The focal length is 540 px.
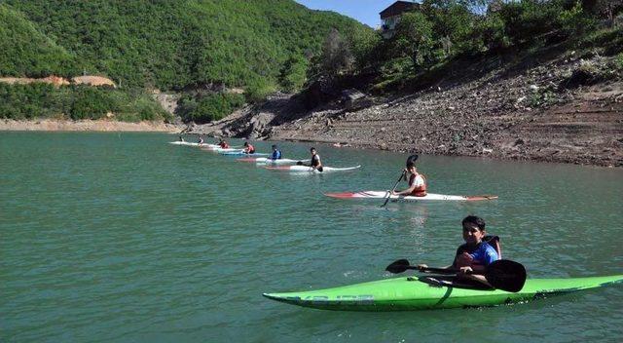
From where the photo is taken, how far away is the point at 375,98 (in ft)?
200

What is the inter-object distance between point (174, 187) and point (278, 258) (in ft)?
39.2

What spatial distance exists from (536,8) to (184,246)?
51.0 m

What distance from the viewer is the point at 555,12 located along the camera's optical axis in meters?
50.7

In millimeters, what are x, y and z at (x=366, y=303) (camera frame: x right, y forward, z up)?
(798, 7836, -1914)

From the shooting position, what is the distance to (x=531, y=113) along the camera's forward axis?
3550cm

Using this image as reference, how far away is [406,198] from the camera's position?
17.8 metres

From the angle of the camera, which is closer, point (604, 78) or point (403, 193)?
point (403, 193)

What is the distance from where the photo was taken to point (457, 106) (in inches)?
1704

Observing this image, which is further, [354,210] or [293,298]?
[354,210]

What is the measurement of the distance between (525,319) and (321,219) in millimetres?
8025

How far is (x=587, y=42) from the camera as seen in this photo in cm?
4244

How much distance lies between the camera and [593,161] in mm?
28203

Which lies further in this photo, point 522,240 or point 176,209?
point 176,209

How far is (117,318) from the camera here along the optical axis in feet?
26.3

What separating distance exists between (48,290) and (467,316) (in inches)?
271

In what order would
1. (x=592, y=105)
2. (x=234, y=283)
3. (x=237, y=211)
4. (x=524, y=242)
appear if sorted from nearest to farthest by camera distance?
1. (x=234, y=283)
2. (x=524, y=242)
3. (x=237, y=211)
4. (x=592, y=105)

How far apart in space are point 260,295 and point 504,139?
28.8 meters

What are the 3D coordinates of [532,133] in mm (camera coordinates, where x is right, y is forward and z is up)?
(13714, 33438, 2321)

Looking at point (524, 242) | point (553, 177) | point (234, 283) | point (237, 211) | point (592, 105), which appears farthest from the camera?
point (592, 105)

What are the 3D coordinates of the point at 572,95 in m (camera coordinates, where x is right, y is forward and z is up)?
(16.78, 34.66, 4.84)

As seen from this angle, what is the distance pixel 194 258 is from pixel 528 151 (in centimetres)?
2593

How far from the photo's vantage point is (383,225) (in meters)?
14.9
